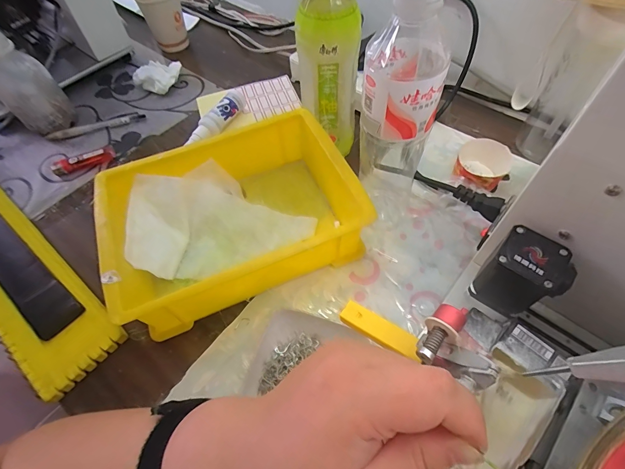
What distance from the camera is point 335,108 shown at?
377 mm

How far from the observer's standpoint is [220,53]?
597 mm

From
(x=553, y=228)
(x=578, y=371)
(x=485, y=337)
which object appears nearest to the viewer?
(x=578, y=371)

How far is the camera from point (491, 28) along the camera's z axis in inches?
16.39

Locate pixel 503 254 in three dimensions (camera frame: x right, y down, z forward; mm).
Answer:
(135, 14, 240)

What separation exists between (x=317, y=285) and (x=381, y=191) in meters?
0.141

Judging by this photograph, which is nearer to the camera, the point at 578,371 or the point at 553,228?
the point at 578,371

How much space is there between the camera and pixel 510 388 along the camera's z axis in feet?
0.872

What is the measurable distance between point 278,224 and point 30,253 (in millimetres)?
271

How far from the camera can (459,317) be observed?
0.591 feet

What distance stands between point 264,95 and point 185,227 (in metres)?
0.266

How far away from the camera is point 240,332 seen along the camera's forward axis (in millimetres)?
333

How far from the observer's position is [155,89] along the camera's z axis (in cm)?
53.0

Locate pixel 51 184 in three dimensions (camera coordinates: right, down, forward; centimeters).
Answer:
(-33.9, -6.5, 44.0)

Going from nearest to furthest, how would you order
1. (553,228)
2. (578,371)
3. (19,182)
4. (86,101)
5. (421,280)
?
(578,371) < (553,228) < (421,280) < (19,182) < (86,101)

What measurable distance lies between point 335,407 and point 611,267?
22.8cm

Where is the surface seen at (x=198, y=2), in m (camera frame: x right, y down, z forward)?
(-0.233, -0.472, 0.690)

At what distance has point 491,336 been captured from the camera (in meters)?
0.197

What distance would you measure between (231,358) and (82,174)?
13.08 inches

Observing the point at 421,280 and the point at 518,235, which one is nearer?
the point at 518,235

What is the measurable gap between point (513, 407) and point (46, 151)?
2.028 feet

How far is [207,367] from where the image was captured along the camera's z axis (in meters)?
0.318

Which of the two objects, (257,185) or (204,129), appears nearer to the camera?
(257,185)
